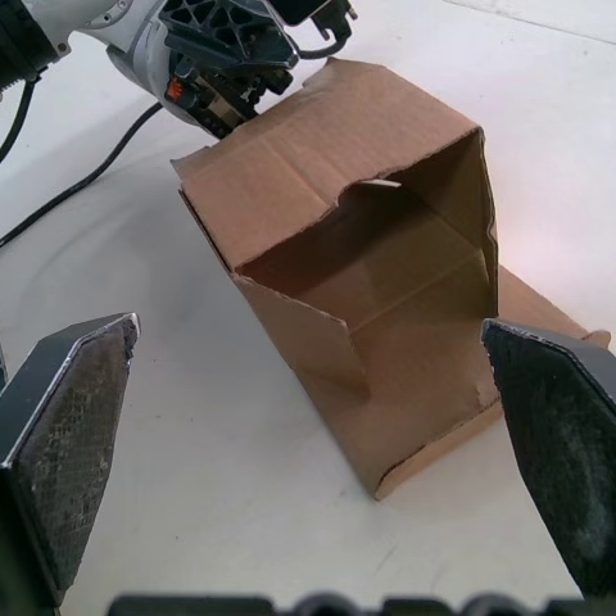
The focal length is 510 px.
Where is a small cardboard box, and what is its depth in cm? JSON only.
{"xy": [385, 231], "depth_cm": 25.0}
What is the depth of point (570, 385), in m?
0.07
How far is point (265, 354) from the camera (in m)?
0.23
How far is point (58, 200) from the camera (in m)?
0.37
